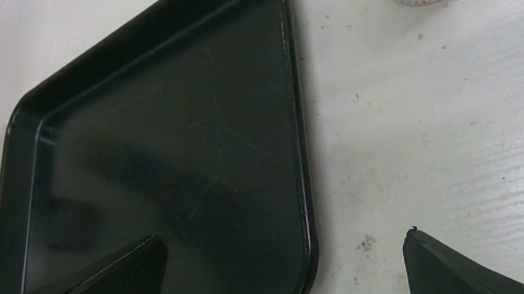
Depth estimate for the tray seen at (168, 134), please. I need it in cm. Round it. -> 31
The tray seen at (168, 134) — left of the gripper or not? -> yep
